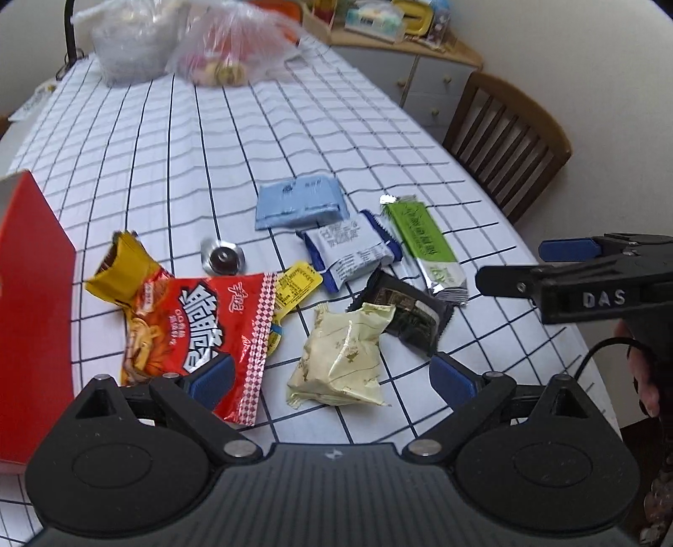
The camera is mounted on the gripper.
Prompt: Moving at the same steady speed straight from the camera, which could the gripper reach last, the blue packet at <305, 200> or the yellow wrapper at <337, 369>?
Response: the blue packet

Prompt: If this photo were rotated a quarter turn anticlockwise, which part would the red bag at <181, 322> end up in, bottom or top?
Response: bottom

